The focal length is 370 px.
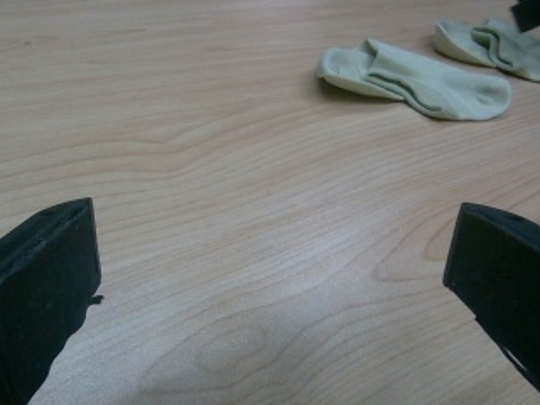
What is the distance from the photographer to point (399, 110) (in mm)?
258

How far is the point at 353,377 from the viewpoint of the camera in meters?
0.12

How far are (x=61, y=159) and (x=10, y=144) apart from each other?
3.2 centimetres

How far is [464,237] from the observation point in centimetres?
9.0

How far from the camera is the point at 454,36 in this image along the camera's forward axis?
34.4 centimetres

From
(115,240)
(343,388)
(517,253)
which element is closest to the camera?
(517,253)

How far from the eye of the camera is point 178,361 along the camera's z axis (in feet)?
0.39

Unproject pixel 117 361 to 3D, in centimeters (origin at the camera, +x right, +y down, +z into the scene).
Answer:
(-5.0, 5.2, 11.5)

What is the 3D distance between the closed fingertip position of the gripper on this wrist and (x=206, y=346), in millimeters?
47

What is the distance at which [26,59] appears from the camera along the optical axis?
250 mm

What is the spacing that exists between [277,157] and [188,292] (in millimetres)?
95

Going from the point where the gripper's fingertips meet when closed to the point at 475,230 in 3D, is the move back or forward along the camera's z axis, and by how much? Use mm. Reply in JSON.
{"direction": "back", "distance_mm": 27}

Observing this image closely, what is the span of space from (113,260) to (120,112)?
112 millimetres

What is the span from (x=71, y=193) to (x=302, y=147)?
0.12 meters

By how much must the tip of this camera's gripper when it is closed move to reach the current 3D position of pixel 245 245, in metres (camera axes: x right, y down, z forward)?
(-0.010, 0.011, 0.042)

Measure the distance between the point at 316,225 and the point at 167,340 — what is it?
0.08 meters

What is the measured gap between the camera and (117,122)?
0.681 feet

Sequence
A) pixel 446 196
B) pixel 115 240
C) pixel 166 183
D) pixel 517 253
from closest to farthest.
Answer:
pixel 517 253 < pixel 115 240 < pixel 166 183 < pixel 446 196

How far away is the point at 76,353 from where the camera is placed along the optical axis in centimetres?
11.4

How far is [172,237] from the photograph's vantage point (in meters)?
0.15

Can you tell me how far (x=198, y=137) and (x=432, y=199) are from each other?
0.13 metres

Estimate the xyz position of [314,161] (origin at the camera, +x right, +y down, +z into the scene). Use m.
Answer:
(0.024, -0.023, 0.205)

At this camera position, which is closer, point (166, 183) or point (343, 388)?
point (343, 388)

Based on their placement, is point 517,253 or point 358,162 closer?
point 517,253

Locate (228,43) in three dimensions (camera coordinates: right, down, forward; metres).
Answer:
(-0.036, -0.136, 0.310)

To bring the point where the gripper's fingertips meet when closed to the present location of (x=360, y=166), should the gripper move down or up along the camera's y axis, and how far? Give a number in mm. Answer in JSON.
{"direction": "up", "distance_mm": 28}
